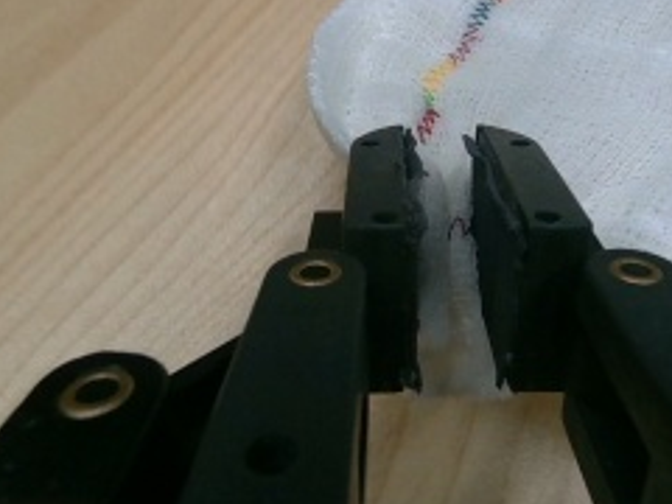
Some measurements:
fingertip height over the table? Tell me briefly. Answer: The drop is 28 mm.
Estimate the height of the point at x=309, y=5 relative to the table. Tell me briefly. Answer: Its height is 0 mm.
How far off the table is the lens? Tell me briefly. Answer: It's 122 mm up.
